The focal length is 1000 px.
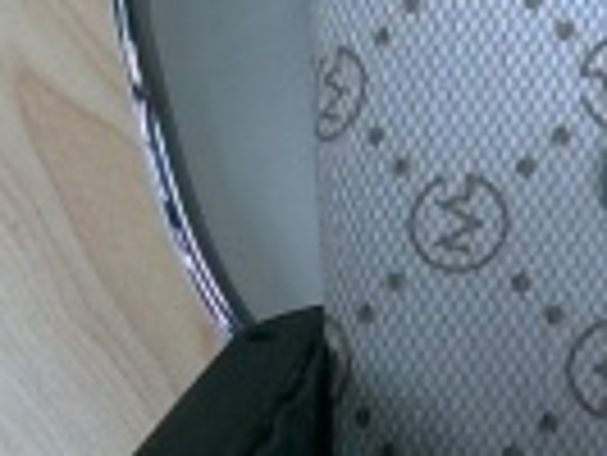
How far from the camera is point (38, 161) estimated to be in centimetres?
20.2

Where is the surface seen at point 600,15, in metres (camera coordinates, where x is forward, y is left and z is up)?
(0.074, -0.022, 0.016)

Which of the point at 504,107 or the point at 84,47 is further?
the point at 84,47

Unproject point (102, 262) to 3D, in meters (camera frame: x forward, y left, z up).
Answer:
(0.202, 0.036, -0.007)

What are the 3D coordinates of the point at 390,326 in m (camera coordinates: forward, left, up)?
(0.077, -0.007, -0.008)

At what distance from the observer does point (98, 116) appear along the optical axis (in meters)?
0.20

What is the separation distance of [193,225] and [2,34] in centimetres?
9.0

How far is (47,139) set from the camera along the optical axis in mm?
202

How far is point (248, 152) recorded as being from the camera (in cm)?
13.2

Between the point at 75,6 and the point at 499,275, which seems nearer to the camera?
the point at 499,275

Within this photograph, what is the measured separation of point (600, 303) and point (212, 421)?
0.099 feet

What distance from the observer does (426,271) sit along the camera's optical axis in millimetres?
76

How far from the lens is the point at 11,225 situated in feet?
0.67

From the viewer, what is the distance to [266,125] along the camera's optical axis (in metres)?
0.13

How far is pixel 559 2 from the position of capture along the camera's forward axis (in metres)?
0.07

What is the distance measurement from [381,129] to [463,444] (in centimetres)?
2.5

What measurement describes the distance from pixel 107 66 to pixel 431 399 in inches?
5.44

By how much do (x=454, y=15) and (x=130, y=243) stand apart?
13.2 centimetres

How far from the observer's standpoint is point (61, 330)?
203 millimetres

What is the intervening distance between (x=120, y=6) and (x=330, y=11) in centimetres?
4.6
